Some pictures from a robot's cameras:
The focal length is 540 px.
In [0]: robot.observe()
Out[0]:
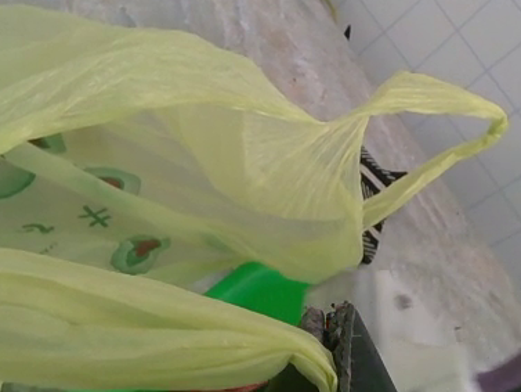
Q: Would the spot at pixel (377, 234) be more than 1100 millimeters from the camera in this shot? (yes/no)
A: no
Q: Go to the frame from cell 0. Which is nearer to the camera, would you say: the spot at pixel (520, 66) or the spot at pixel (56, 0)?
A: spot at pixel (56, 0)
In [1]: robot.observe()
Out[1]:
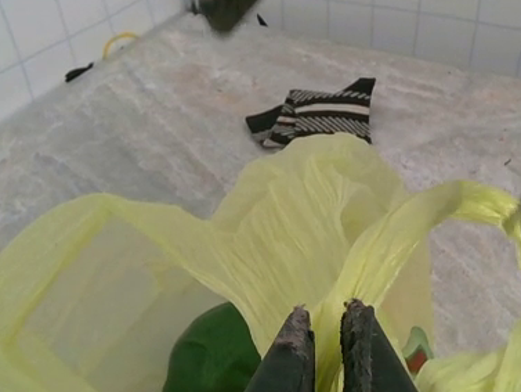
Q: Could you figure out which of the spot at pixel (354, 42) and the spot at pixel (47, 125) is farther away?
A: spot at pixel (354, 42)
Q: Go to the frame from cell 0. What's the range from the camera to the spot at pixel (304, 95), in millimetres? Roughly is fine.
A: 631
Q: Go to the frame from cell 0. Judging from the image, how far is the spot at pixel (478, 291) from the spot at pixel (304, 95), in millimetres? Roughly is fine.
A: 310
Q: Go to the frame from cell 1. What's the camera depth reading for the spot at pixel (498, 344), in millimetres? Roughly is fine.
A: 362
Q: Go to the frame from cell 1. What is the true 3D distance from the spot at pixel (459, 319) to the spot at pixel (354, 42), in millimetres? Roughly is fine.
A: 512
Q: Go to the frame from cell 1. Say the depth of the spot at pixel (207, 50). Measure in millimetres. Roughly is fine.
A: 721
